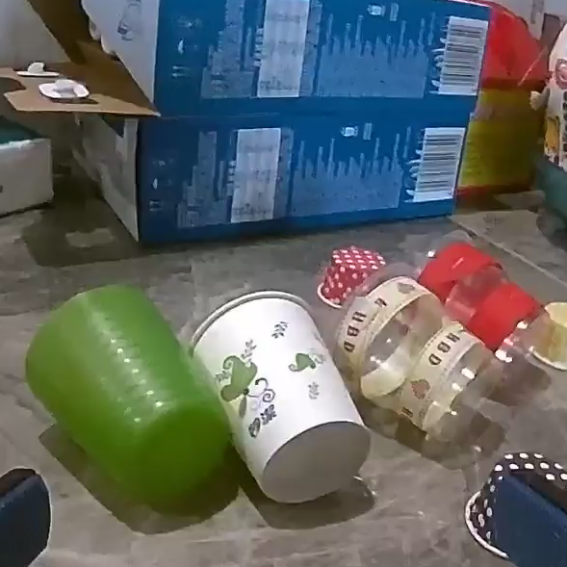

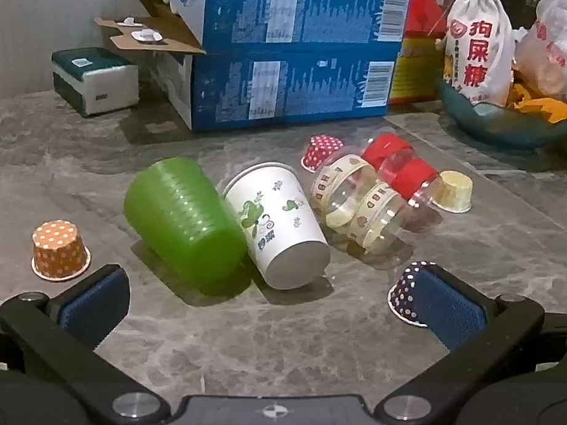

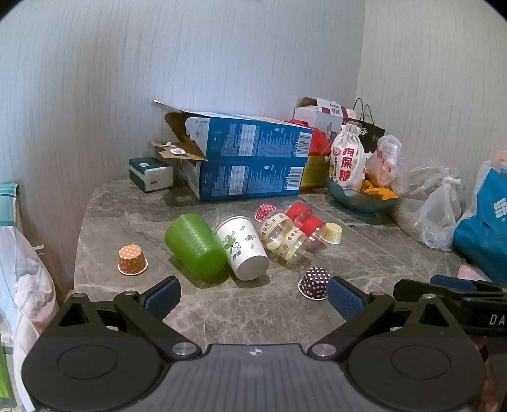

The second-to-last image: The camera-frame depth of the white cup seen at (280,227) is 0.311 meters.
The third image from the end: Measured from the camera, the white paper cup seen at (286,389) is 0.295 meters away.
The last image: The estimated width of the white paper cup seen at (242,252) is 0.052 meters.
